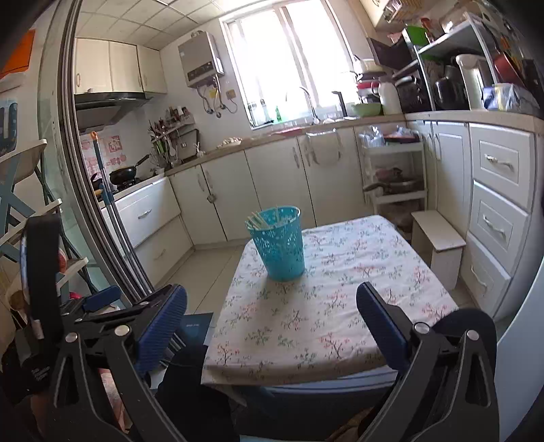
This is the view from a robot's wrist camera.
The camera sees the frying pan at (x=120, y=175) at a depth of 1334 mm.
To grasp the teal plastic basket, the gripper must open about 108 mm.
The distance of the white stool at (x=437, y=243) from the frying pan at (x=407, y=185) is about 418 mm.
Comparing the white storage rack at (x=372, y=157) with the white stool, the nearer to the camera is the white stool.
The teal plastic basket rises 151 mm from the table.
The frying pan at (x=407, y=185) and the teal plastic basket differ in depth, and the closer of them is the teal plastic basket.
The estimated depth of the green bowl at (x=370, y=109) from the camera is 1088 mm.
